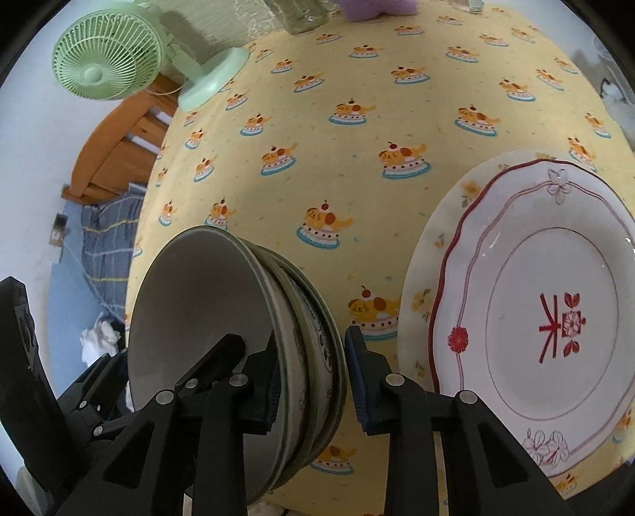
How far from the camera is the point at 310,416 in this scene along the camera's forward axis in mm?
69

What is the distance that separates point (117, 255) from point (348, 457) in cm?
99.4

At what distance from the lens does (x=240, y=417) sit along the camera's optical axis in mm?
62

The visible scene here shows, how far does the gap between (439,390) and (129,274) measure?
0.41 meters

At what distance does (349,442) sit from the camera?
14.6 cm

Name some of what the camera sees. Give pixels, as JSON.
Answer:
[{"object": "green fan", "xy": [106, 59]}, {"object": "big white plates", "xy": [535, 325]}]

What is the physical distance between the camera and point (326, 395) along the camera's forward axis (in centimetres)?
7.8

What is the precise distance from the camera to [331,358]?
90 mm

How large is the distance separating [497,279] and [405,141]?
12.8 cm

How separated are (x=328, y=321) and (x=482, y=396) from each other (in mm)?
90

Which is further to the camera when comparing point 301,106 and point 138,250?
point 138,250

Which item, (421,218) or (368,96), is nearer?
(421,218)

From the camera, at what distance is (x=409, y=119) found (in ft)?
0.55

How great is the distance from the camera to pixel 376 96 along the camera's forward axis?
184 mm

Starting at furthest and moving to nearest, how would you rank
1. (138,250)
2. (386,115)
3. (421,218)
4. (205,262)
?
(138,250), (386,115), (421,218), (205,262)

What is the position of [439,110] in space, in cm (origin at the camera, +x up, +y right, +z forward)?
(14.0, 10.7, 15.7)

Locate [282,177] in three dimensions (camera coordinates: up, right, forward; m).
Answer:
(0.085, -0.030, 0.208)

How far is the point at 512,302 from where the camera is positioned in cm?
10.1
